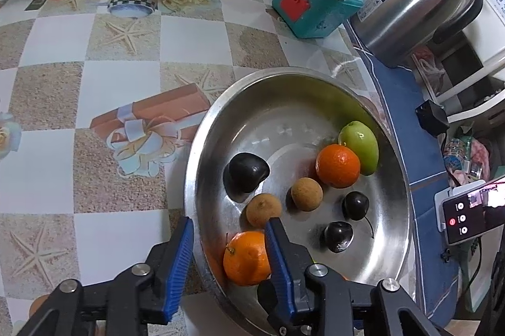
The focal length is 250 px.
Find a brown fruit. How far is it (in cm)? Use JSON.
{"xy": [263, 208], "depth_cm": 16.3}
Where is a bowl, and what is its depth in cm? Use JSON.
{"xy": [281, 115], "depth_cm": 21.3}
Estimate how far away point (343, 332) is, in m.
0.048
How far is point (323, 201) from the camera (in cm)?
20.6
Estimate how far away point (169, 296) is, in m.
0.070
